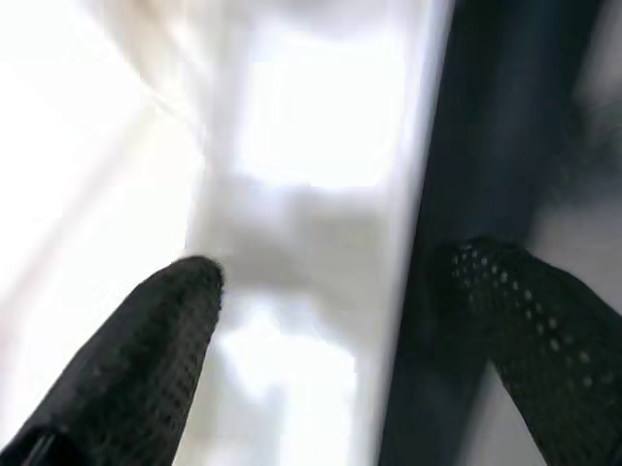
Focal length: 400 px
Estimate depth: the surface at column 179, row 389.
0.069 meters
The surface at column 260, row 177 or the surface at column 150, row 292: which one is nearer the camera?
The surface at column 150, row 292
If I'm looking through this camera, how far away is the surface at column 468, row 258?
0.087 meters
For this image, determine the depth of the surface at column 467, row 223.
0.099 meters
